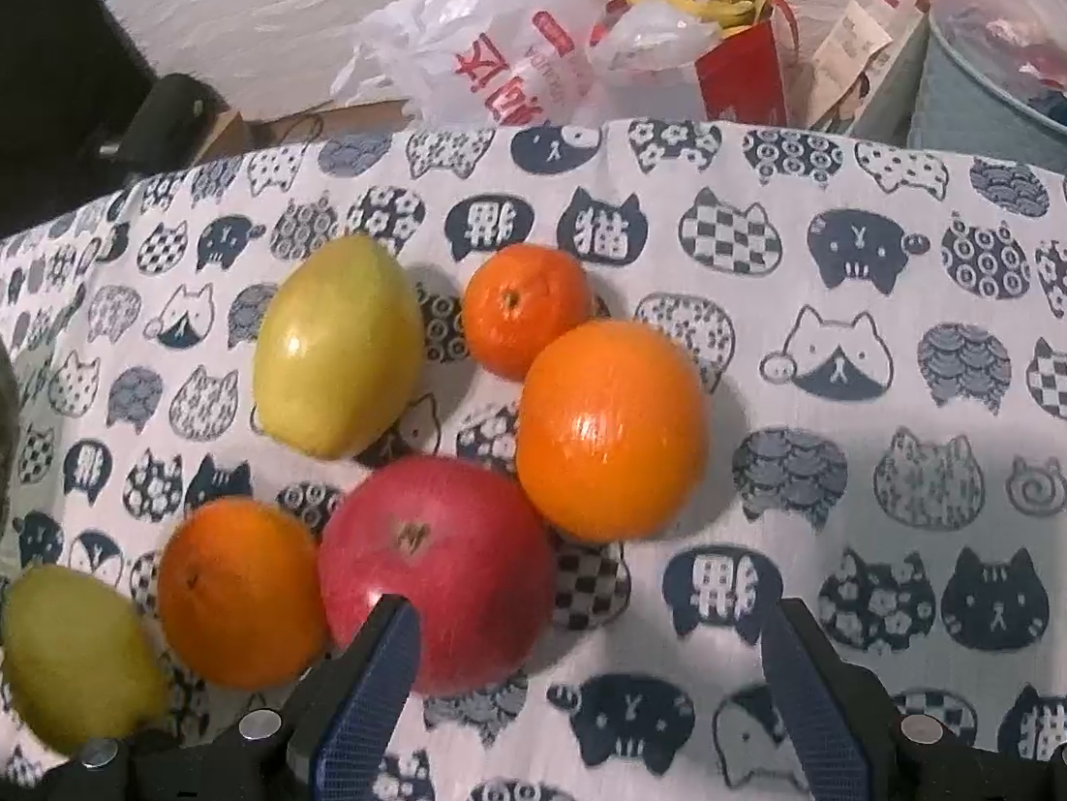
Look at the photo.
After turning the image 90 degrees counterclockwise, is the large orange @ column 612, row 414 below or above the yellow pear @ column 343, row 344?
above

If the large orange @ column 612, row 414 were pushed straight toward the yellow pear @ column 343, row 344, which way would it move from the camera's view, left or right?
left

After rotating the image 180 degrees, would the red apple @ column 440, row 532 be shown higher than the yellow pear @ column 343, row 344?
yes

Suppose the image is rotated 180 degrees. Which of the yellow pear @ column 343, row 344 or the red apple @ column 440, row 532 would end up nearer the bottom edge?
the yellow pear

